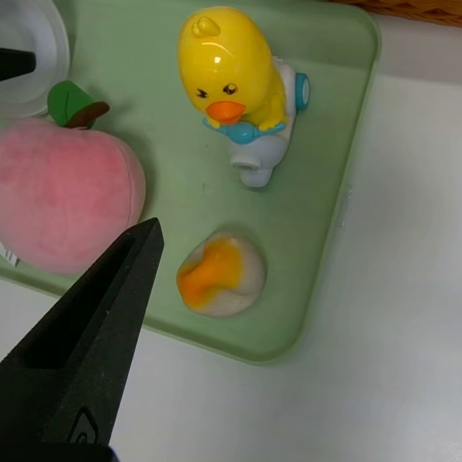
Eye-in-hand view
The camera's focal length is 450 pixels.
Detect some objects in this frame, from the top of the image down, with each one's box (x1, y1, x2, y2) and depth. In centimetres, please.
- yellow duck toy: [178, 7, 287, 131], 23.3 cm
- orange and white ball: [177, 232, 265, 317], 29.0 cm

